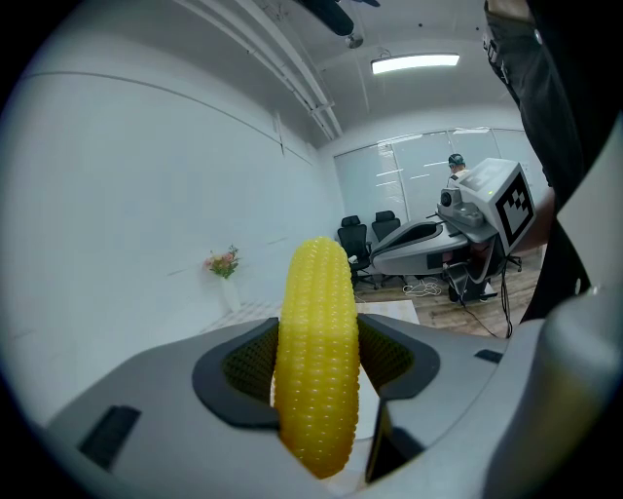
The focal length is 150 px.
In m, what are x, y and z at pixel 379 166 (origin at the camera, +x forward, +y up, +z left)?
(2.010, 1.269, -1.028)

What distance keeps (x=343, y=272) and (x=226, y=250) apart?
831 millimetres

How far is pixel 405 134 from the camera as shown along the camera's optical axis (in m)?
1.711

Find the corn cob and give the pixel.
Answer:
[316,350]

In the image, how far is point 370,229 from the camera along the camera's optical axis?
228.8 centimetres

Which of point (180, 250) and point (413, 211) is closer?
point (180, 250)

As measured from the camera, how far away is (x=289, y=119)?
159.2 centimetres

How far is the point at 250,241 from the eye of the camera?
93.2cm

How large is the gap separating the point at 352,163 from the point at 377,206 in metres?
0.794

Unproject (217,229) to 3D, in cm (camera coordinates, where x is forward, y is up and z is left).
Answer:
(71.9, 10.1, 51.4)

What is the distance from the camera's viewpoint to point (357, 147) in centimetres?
203.6

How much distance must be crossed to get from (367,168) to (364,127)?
0.698 metres

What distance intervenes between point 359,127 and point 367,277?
2.454 meters

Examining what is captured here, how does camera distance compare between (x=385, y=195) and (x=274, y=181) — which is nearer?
(x=274, y=181)

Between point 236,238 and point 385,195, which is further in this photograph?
point 385,195

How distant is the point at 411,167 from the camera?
183.1 centimetres

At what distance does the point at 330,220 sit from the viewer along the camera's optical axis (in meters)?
2.330

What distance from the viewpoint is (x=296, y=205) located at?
1.493m
